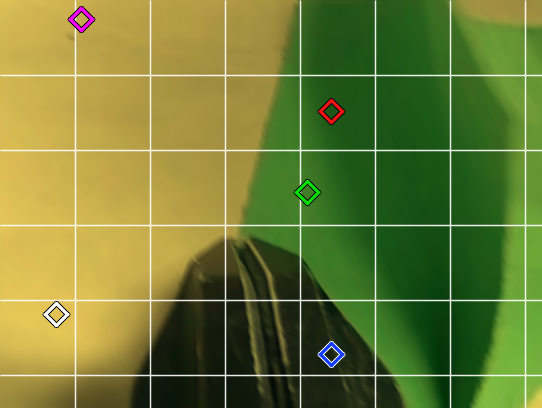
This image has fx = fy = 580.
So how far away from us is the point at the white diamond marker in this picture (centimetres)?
The camera is 9 cm from the point at the white diamond marker.

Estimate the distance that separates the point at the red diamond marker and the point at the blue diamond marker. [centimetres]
Looks like 7 cm.

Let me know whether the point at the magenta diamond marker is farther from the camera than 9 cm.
yes

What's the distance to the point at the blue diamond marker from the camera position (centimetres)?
I'd estimate 7 cm.

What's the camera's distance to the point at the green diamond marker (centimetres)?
Approximately 11 cm.

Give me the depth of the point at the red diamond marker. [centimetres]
12 cm, roughly.

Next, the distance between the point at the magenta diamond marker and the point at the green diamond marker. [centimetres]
Best guess: 7 cm.

